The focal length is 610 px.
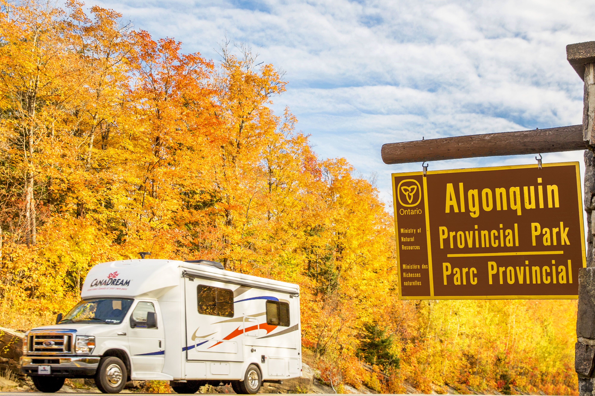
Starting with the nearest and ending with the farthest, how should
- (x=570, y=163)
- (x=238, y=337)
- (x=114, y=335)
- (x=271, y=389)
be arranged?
(x=570, y=163)
(x=114, y=335)
(x=238, y=337)
(x=271, y=389)

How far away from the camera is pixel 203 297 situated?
51.1 feet

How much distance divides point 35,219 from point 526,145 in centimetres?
2157

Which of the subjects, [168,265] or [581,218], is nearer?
[581,218]

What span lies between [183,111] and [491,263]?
2143cm

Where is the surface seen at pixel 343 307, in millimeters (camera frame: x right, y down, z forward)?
(2234, 5376, 30264)

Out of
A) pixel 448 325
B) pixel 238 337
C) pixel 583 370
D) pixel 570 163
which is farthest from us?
pixel 448 325

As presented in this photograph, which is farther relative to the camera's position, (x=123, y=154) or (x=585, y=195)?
(x=123, y=154)

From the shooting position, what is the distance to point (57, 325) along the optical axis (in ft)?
43.7

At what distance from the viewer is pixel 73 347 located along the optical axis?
490 inches

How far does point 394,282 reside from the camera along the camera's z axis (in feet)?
119

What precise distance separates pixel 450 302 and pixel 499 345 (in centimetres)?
692

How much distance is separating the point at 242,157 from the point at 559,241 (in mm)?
21727

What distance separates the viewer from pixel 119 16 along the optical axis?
28594mm

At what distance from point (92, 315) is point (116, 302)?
621 mm

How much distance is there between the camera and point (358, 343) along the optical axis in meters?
31.9

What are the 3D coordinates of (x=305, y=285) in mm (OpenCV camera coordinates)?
(357, 4035, 28276)

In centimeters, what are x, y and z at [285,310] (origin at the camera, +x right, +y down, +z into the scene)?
(-39, 349, 1904)

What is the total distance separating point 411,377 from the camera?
3653 centimetres

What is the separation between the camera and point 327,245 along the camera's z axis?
104 ft

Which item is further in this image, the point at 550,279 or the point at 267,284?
the point at 267,284

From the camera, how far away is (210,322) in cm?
1561

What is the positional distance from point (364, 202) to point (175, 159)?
40.5ft
